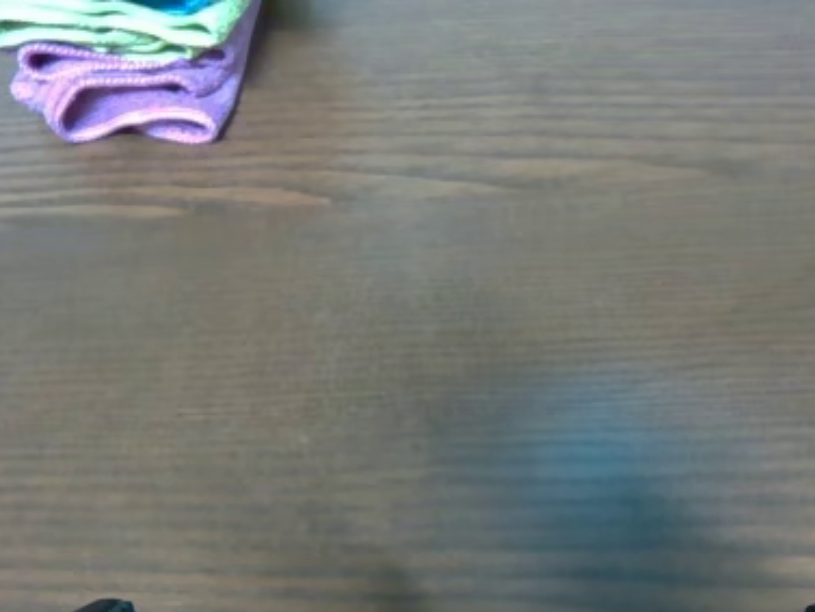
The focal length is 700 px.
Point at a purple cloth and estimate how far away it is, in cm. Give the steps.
Pixel: (100, 94)
Edge pixels: (32, 108), (243, 69)
Size in pixels = sqrt((243 - 32)^2 + (108 - 69)^2) = 215 px
Real size: about 9.5 cm
Depth = focal length * real size / size in pixels = 700 * 9.5 / 215 = 30.9 cm
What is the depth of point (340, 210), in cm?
29.1
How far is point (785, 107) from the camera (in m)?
0.32
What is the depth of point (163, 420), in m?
0.24
